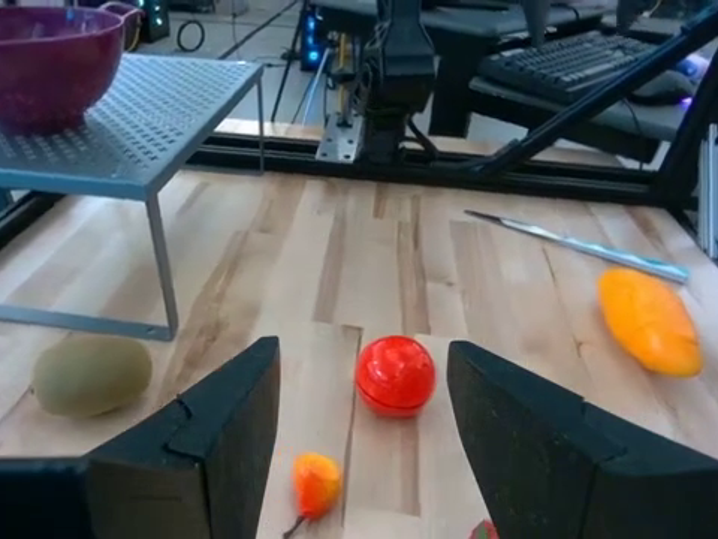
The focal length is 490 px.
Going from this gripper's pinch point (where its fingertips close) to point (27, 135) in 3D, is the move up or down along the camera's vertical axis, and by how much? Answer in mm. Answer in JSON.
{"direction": "up", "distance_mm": 119}

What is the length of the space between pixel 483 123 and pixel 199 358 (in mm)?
714

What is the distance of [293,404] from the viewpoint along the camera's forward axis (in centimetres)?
33.4

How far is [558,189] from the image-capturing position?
24.76 inches

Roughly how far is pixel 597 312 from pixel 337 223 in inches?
10.56

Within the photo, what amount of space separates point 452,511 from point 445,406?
0.076m

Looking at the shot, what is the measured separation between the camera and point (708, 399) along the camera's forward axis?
37.6 cm

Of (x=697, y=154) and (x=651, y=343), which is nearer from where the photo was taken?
(x=651, y=343)

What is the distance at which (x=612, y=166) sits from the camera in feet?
2.403

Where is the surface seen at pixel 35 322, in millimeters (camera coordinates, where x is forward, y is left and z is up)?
(370, 262, -43)

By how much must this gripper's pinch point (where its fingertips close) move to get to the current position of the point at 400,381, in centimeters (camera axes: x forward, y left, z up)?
(20.5, -2.5, -5.2)

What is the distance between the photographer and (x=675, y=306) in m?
0.389

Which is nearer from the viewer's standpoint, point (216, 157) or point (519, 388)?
point (519, 388)

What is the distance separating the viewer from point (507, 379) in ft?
0.282

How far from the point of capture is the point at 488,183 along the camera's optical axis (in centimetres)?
62.7

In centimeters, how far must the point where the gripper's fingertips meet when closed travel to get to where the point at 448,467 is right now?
23.0

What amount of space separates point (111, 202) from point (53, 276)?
0.457ft

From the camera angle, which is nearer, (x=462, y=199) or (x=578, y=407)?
(x=578, y=407)

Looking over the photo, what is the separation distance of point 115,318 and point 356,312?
20.2cm

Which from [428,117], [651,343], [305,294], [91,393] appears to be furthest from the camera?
[428,117]

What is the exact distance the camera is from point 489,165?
2.026ft

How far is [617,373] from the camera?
38.9cm

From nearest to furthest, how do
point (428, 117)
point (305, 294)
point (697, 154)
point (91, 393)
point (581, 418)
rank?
1. point (581, 418)
2. point (91, 393)
3. point (305, 294)
4. point (697, 154)
5. point (428, 117)

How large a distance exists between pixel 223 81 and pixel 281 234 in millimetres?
164

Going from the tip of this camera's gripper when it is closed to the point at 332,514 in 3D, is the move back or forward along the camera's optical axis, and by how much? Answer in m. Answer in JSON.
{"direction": "forward", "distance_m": 0.165}

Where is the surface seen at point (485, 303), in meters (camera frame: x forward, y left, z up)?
(0.447, -0.113, -0.030)

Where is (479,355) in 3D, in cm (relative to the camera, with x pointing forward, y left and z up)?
(9.8, -2.4, -1.7)
